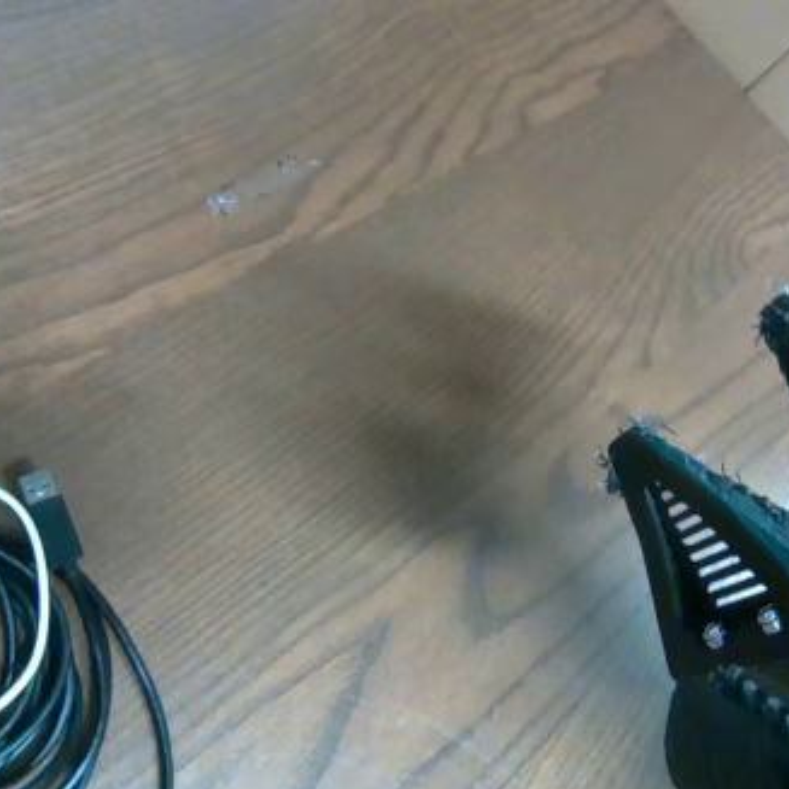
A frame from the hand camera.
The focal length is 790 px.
Can you see if the black USB plug located at [39, 491] is left of the fingertips? yes
If we only count the gripper's forward direction, how far is the black USB plug located at [39, 491] from the fingertips? about 0.201m
